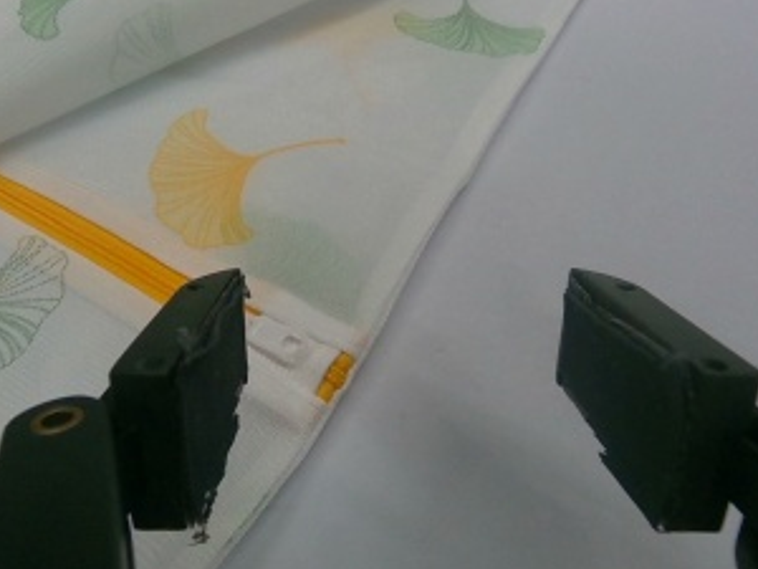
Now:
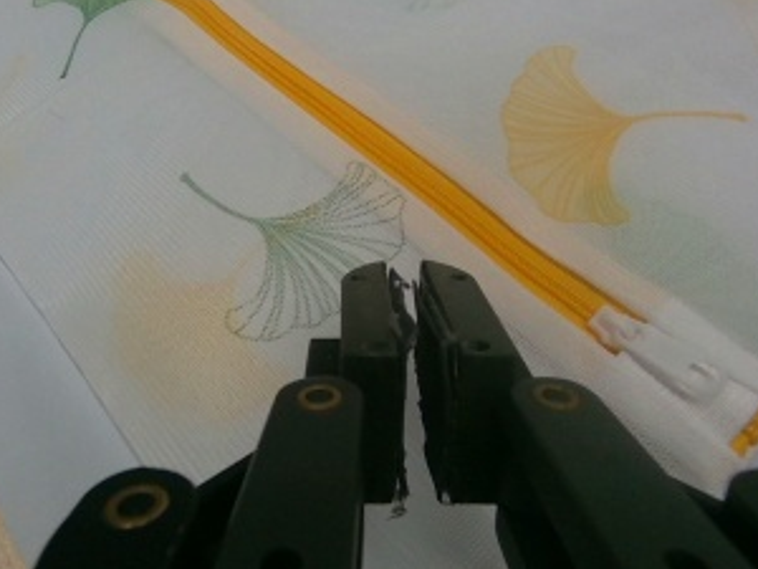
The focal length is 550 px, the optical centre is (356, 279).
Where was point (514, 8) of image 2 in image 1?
[171, 87]
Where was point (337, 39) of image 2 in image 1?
[18, 136]
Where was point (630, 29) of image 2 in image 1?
[262, 88]
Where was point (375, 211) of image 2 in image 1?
[40, 274]
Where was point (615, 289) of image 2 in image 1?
hidden
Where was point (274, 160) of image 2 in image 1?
out of view
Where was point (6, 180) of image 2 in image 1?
out of view
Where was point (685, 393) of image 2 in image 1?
[285, 361]
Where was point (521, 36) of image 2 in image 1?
[175, 108]
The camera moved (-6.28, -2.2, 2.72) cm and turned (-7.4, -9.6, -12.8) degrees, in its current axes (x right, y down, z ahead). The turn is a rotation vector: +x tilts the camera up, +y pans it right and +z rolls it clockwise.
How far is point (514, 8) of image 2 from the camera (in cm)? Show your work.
Same point in image 1: (171, 87)
Lens distortion: small
Corrected for the turn = (171, 87) rotated by (7.4, 9.6, 12.8) degrees = (316, -16)
Disparity in x = 316 - 514 = -198 px
Pixels from centre = 316 - 356 = -40 px
Depth = (focal length × move right - pixels from centre × move ahead) / disparity = (550 × (-6.28) - (-40) × 2.72) / (-198) = (-3454 - (-108.8)) / (-198) = -3345.2 / (-198) = 16.9 cm
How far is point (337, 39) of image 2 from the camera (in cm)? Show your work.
Same point in image 1: (18, 136)
Lens distortion: small
Corrected for the turn = (18, 136) rotated by (7.4, 9.6, 12.8) degrees = (166, 12)
Disparity in x = 166 - 337 = -171 px
Pixels from centre = 166 - 356 = -190 px
Depth = (focal length × move right - pixels from centre × move ahead) / disparity = (550 × (-6.28) - (-190) × 2.72) / (-171) = (-3454 - (-516.8)) / (-171) = -2937.2 / (-171) = 17.2 cm
